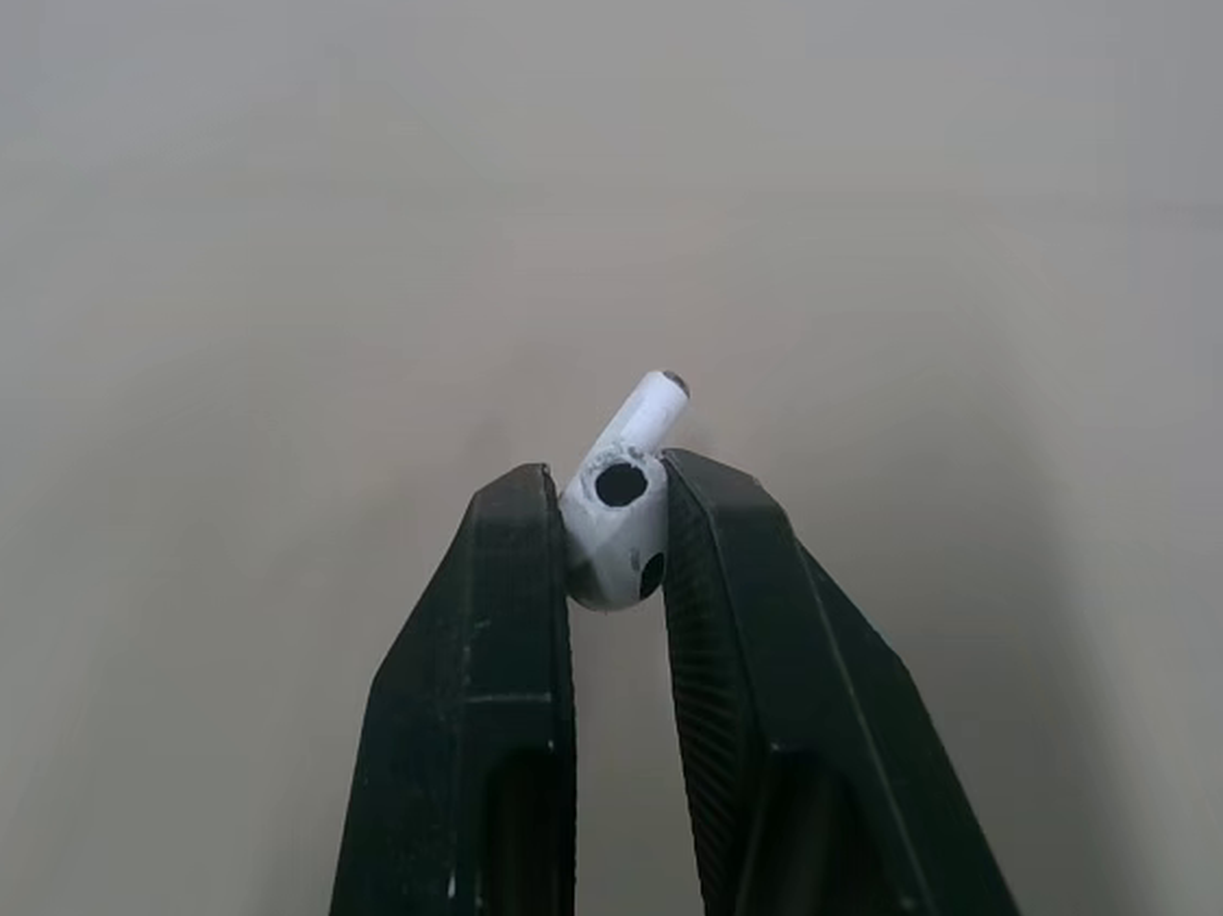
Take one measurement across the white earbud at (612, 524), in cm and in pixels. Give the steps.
True span ≈ 2.7 cm
Edge pixels: (600, 611), (632, 391)
Span in the image = sqrt((632 - 600)^2 + (611 - 391)^2) = 222 px
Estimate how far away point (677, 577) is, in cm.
8.3
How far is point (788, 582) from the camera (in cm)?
6.9
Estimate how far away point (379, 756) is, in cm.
6.2
